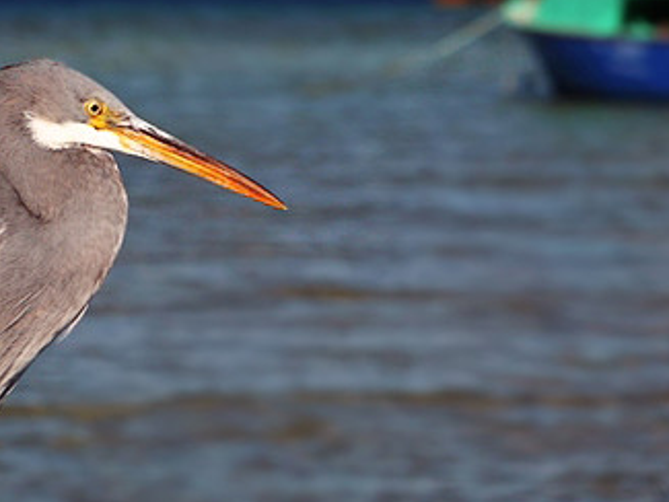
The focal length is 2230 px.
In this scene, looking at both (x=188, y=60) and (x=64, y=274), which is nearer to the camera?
(x=64, y=274)

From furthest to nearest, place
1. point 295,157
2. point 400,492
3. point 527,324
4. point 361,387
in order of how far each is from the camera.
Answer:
point 295,157 → point 527,324 → point 361,387 → point 400,492

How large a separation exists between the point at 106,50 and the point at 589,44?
2964 centimetres

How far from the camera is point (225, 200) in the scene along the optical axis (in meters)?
23.9

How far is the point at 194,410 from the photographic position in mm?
11580

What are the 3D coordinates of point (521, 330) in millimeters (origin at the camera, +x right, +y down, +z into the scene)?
(1240, 528, 14945)

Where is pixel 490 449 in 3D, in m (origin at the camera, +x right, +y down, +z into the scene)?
(0.75, 0.95, 10.76)

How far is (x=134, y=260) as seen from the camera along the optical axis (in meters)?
18.3

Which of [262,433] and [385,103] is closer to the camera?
[262,433]

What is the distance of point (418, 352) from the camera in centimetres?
1385

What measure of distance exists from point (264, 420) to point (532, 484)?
1871mm

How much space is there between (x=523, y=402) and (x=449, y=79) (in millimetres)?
45709

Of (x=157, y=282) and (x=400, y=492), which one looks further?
(x=157, y=282)

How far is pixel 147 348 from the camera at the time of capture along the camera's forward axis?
536 inches

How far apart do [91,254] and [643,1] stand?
4442cm

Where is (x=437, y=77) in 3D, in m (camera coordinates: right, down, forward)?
(2.66, -4.53, 58.59)

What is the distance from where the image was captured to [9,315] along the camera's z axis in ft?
10.6

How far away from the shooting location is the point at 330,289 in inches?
668

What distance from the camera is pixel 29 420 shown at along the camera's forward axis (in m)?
11.2

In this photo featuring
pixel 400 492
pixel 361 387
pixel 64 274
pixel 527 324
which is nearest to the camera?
pixel 64 274

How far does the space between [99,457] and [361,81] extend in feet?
145

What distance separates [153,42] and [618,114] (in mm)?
38515

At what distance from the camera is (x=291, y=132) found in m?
35.1
